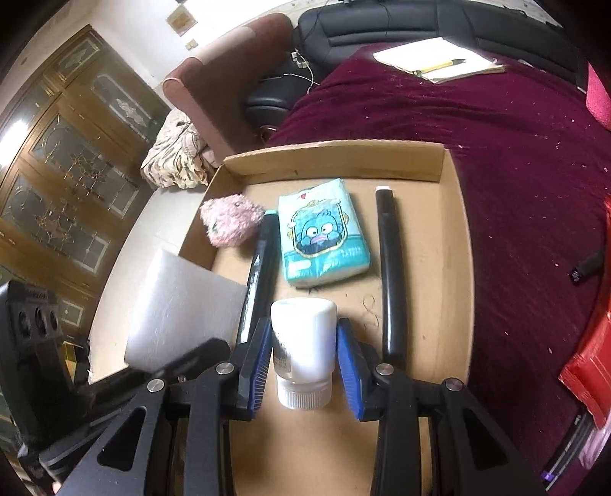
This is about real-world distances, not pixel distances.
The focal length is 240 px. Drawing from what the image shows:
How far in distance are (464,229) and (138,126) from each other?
10.515 feet

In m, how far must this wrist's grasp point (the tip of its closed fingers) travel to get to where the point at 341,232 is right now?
0.064

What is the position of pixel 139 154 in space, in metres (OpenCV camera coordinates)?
(-1.958, -1.317, 2.097)

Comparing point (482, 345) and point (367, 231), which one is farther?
point (367, 231)

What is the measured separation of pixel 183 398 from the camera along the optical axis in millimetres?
65

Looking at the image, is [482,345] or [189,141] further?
[189,141]

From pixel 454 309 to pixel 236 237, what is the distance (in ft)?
0.509

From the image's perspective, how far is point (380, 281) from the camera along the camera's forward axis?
5.79 inches

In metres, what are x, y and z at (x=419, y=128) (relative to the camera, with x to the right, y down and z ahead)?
(0.123, -0.142, 0.194)

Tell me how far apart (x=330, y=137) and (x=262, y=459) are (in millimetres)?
305

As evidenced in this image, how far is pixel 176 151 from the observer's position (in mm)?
1487

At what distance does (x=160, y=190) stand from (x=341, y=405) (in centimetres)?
289.5

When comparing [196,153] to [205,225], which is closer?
[205,225]

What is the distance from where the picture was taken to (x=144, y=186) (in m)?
2.276

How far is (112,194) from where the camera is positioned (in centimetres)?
195.8

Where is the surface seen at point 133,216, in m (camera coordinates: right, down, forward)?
(-2.034, -0.565, 2.241)

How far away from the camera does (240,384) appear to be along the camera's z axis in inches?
2.83

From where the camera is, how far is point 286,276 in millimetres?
151

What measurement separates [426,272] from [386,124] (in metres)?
0.174

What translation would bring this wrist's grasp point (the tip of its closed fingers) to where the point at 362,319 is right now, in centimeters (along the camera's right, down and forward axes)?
(3.6, -0.1, 1.2)

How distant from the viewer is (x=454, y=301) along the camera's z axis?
0.113 meters

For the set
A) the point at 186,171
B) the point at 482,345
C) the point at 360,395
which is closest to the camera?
the point at 360,395

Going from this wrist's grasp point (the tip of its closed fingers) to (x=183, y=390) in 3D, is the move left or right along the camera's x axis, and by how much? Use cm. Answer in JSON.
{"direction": "left", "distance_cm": 4.4}

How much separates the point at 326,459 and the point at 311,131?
0.314 m

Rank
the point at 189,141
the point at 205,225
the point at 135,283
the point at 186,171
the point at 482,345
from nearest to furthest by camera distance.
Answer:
the point at 482,345 → the point at 205,225 → the point at 189,141 → the point at 186,171 → the point at 135,283

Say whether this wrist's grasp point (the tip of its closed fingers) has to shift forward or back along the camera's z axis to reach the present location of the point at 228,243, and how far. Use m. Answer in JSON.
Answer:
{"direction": "forward", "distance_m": 0.043}

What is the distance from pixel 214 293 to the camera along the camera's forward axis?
0.477ft
